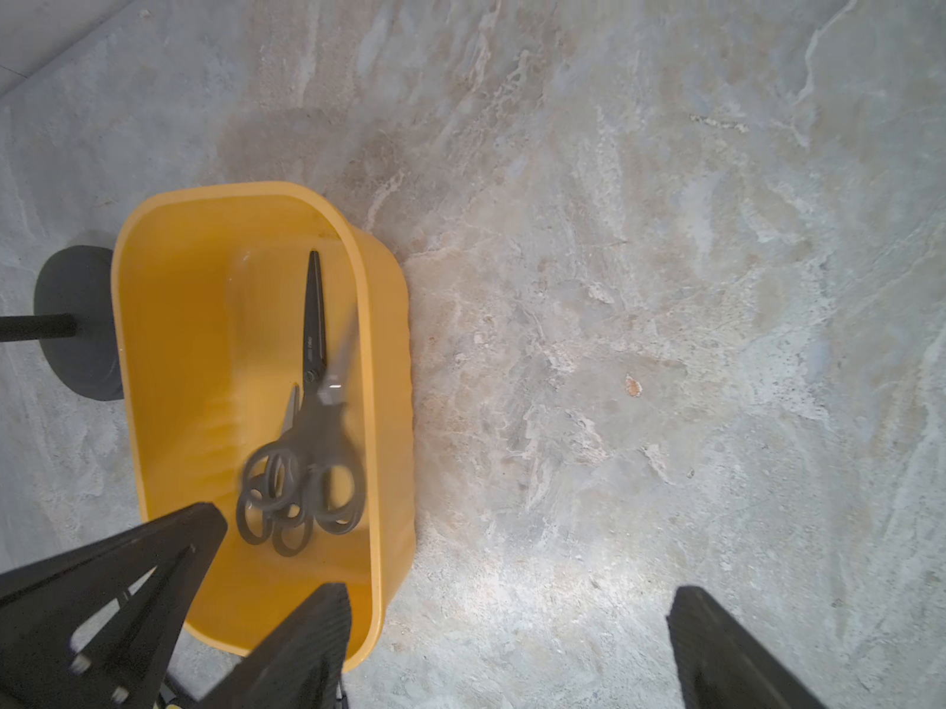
lateral offset of the scissors near (286, 485) from the gripper fingers?
(A) 158 mm left
(B) 158 mm right
A
Before approaching the shallow mustard-yellow plastic storage box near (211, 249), how far must I move horizontally and vertically to be lined up?
(A) 193 mm left / 41 mm up
(B) 193 mm left / 41 mm down
(C) 193 mm right / 41 mm up
(D) 193 mm right / 41 mm down
A
Depth of the scissors near (286, 485) from the viewer?
(A) 1096 mm
(B) 697 mm
(C) 282 mm
(D) 443 mm
C
What's the lateral misalignment of the black round stand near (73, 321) relative to the jaws?
(A) 335 mm right
(B) 335 mm left
B
How far should I advance the hand so its fingertips are level with the black round stand?
(A) 225 mm
(B) 131 mm
A
Ignoring left-right and up-down, how far ahead of the fingers along the approach axis is the shallow mustard-yellow plastic storage box?
(A) 117 mm
(B) 200 mm
B
